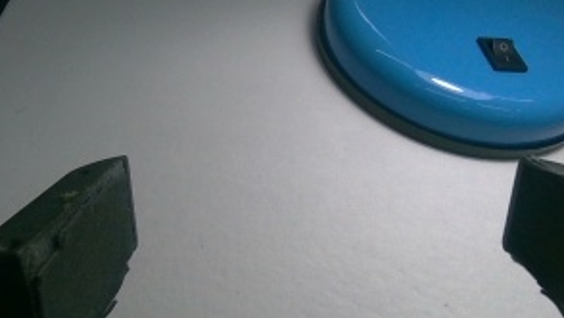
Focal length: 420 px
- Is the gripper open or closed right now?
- It's open.
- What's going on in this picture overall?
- Two dark gripper fingers are spread apart over a pale, plain surface, with nothing between their tips. At the upper right sits part of a glossy blue, rounded object with a dark rim and a black rocker switch on top.
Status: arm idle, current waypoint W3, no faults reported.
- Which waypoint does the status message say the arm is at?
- W3
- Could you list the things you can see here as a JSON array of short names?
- ["blue rounded base", "black rocker switch", "pale flat surface", "left gripper finger", "right gripper finger"]
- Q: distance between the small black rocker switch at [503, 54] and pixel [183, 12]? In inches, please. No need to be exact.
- Close to 6 inches.
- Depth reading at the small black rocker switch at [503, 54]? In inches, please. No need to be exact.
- 7 inches or so.
